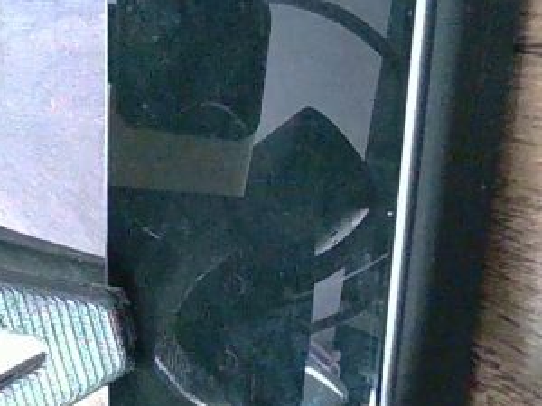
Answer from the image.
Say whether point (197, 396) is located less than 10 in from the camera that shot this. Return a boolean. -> true
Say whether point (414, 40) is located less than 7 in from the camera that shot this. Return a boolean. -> true
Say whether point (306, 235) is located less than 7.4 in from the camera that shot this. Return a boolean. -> true
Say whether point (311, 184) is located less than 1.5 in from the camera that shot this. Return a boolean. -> false
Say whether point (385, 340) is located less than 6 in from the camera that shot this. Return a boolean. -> true
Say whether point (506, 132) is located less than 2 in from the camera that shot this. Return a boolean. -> false
